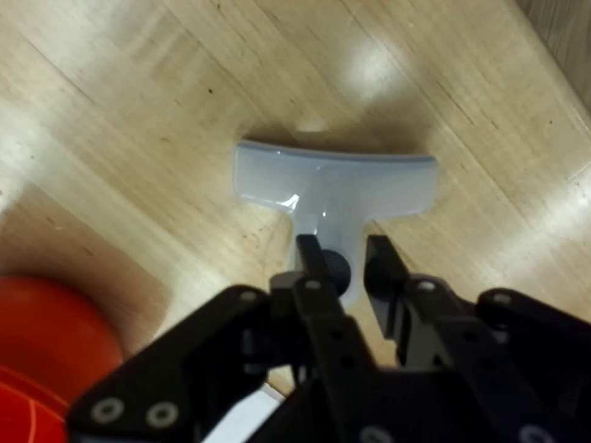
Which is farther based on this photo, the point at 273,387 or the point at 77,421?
the point at 273,387

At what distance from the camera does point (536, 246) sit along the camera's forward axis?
236 millimetres

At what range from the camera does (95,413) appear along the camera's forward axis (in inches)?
3.09

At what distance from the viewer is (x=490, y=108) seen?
0.664 feet

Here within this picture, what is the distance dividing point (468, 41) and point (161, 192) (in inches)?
5.92

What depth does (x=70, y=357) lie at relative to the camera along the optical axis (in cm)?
19.2

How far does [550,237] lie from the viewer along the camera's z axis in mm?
234

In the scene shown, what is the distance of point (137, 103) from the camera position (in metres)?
0.196

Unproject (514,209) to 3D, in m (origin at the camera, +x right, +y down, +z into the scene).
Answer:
(0.105, -0.006, 0.226)

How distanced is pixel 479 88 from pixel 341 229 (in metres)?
0.084

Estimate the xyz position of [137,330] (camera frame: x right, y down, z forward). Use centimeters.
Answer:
(-9.1, 6.3, 25.5)

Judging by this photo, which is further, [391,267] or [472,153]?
[472,153]

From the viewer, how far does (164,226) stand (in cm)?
22.5

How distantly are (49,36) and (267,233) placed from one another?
0.425 feet

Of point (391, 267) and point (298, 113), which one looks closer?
point (391, 267)

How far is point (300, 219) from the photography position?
202 millimetres

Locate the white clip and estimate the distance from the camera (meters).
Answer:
(338,184), 0.196 meters
